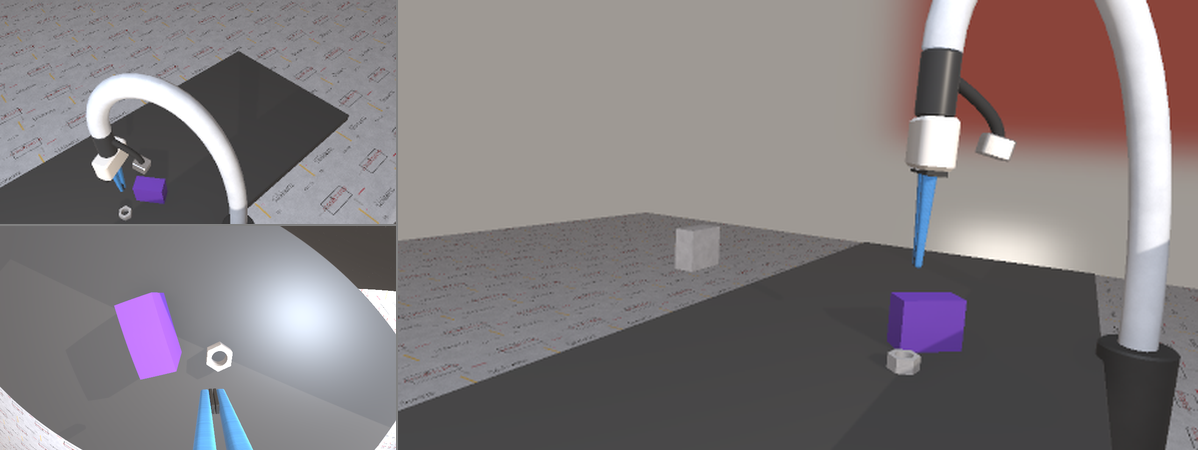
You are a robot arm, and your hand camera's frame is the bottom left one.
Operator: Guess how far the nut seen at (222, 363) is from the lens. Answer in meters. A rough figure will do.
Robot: Roughly 0.25 meters from the viewpoint.
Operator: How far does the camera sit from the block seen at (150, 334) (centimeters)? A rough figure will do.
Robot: Depth: 18 centimeters.
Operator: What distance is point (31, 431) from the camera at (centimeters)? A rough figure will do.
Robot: I'd say 117 centimeters.
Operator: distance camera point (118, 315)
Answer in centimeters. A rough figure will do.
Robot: That's 17 centimeters.
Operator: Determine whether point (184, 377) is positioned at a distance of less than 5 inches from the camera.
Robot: No
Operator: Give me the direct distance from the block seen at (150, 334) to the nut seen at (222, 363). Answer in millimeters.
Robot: Straight line: 110 millimeters.
